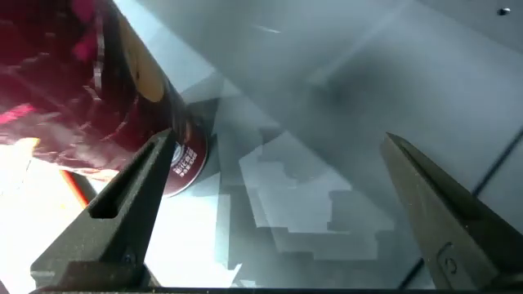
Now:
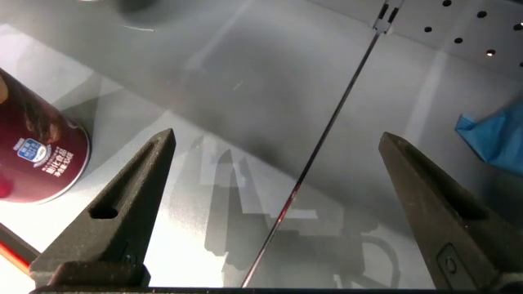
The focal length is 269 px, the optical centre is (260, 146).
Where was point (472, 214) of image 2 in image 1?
on the gripper
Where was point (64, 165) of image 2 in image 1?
[189, 166]
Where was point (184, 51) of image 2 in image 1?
[310, 62]
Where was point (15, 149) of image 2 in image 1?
hidden
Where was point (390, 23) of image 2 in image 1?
out of view
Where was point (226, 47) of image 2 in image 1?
[356, 65]
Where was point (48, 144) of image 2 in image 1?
[183, 145]
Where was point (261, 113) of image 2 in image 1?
hidden
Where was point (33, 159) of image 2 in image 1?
hidden
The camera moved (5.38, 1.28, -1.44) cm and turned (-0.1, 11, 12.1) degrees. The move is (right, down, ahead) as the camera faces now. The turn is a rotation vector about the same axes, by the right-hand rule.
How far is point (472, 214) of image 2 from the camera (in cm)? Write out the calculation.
Same point in image 1: it moves with the camera, so can't triangulate
Depth: about 8.0 cm
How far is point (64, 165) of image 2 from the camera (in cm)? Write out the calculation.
Same point in image 1: (189, 166)
Lens distortion: small
Without the rotation = (189, 166) rotated by (0.1, -11, -12.1) degrees = (137, 188)
Disparity in x = 137 - 64 = 73 px
Pixels from centre = 137 - 260 = -123 px
Depth = (focal length * move right - pixels from centre * move ahead) / disparity = (269 * 5.38 - (-123) * (-1.44)) / 73 = (1447.22 - 177.12) / 73 = 1270.1 / 73 = 17.4 cm
